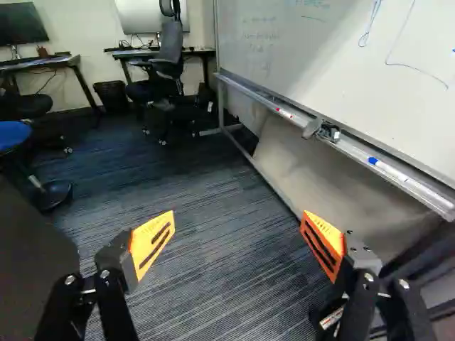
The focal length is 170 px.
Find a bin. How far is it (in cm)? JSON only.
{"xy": [111, 95], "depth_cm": 230.1}
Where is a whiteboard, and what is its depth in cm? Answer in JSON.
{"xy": [341, 77], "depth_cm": 59.7}
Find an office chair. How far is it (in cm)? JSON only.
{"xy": [166, 64], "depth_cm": 152.6}
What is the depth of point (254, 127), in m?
1.814
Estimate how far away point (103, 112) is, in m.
2.540
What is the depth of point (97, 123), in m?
2.239
